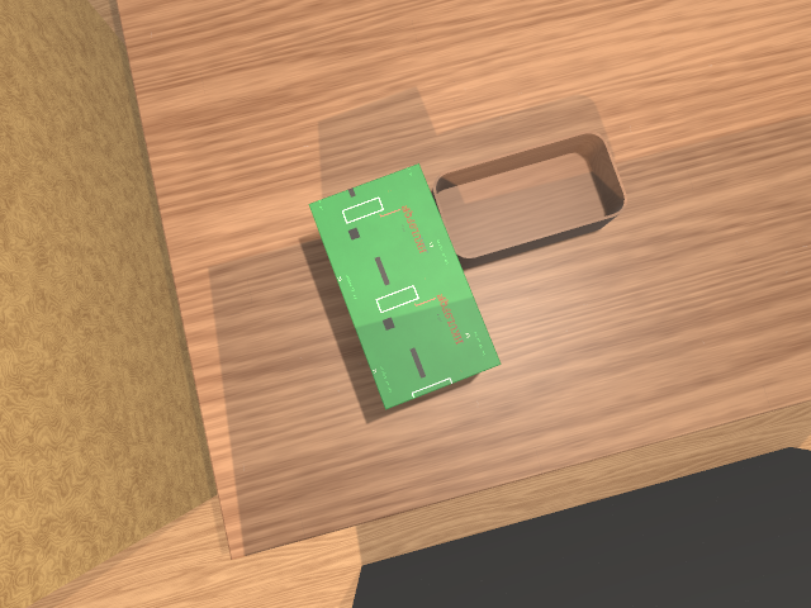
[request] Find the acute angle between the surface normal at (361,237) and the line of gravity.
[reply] 0 deg
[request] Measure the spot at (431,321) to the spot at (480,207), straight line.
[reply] 179 mm
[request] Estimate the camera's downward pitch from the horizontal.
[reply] 82 deg
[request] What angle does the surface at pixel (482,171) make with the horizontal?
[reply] 89 deg
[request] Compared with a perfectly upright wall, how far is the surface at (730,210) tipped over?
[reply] 90 deg
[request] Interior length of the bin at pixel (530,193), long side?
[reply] 182 mm
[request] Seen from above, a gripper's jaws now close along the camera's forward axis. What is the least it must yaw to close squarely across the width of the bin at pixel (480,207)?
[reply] 17 deg
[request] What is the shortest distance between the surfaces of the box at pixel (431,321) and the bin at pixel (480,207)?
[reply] 6 mm
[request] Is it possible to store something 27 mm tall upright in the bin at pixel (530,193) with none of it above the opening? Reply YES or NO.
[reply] YES
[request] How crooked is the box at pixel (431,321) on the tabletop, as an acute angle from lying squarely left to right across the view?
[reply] 69 deg
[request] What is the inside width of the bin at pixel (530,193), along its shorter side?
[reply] 89 mm
